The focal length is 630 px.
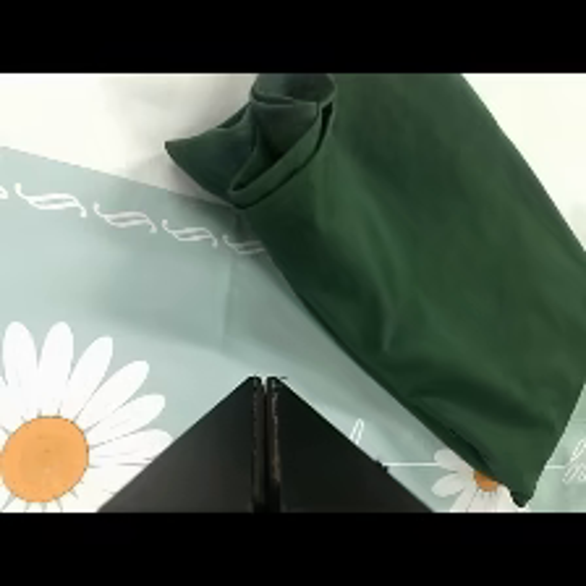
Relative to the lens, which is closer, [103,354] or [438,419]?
[103,354]

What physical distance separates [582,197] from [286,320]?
30.6cm

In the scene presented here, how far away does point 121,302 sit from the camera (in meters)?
0.29

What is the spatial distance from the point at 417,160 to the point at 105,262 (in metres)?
0.21

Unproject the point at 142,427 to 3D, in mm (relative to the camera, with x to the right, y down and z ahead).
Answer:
(-62, 59, 298)

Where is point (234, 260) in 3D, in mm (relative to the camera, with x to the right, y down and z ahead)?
(-20, -22, 328)

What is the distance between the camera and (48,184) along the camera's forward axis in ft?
0.90

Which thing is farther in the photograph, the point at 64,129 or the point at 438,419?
the point at 438,419

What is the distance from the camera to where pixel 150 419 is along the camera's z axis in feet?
0.99

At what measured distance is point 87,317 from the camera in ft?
0.93

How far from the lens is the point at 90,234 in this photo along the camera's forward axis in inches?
11.20

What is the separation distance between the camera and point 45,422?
273 mm

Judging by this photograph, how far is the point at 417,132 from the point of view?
1.280ft

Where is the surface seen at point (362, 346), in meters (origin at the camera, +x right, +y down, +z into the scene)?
(0.052, 0.025, 0.363)

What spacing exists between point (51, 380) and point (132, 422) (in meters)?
0.04

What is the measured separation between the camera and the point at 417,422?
404 mm

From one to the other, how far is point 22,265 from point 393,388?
0.23 metres

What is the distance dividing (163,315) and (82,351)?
0.04 m

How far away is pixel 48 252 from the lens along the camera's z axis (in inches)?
10.79

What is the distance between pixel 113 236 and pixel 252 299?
0.267 feet
